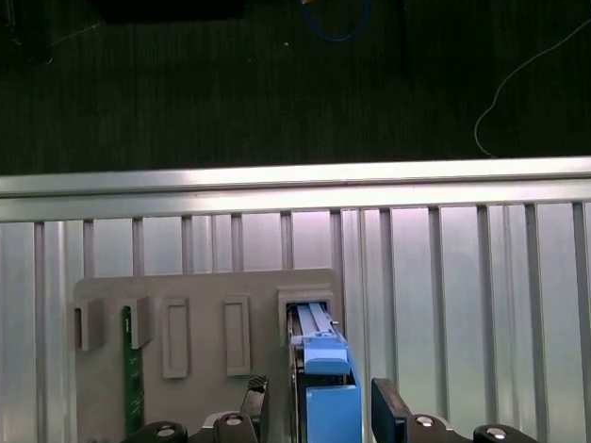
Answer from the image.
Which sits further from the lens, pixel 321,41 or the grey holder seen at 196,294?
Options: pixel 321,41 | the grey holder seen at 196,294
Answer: pixel 321,41
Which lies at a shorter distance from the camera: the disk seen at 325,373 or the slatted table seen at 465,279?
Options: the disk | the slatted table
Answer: the disk
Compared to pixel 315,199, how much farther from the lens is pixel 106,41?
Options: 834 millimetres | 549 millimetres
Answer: 834 millimetres
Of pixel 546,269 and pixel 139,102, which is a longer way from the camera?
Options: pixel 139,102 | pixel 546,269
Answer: pixel 139,102
